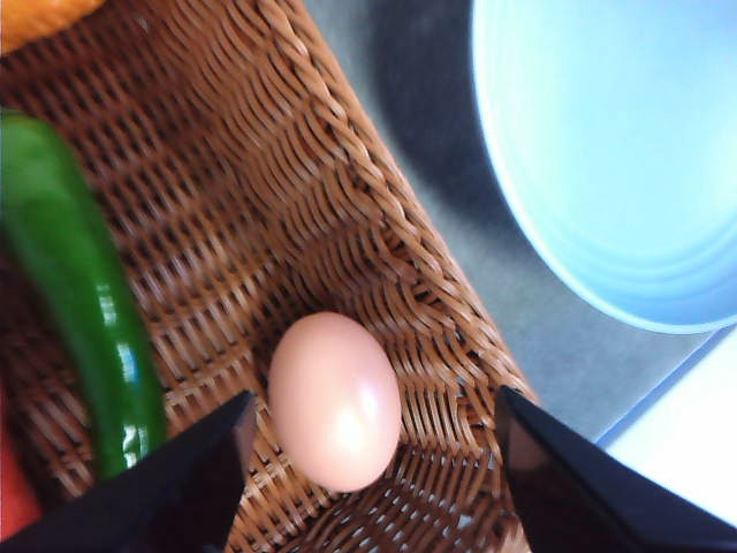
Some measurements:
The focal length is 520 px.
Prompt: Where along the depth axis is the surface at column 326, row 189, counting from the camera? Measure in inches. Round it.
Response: about 7 in

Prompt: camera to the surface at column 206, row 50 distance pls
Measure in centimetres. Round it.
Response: about 19 cm

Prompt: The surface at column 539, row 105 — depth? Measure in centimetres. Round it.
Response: about 27 cm

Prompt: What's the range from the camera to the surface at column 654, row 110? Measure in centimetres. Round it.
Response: about 29 cm

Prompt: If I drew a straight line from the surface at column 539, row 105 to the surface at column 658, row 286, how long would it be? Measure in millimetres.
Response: about 112 mm

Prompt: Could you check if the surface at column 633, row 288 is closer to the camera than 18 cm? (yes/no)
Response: no

